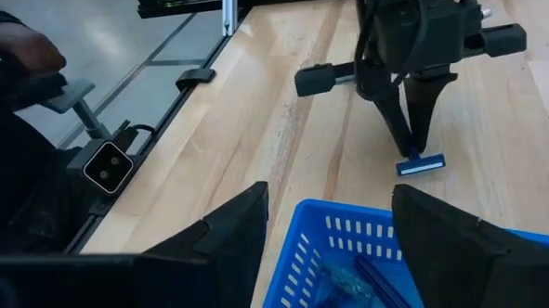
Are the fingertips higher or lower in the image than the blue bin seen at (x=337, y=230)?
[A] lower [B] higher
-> [B]
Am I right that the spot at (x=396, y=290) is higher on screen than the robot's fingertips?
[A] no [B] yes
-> [A]
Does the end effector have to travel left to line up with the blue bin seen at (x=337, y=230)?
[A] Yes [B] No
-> [B]
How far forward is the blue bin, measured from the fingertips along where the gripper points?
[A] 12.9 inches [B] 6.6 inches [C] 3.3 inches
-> [C]
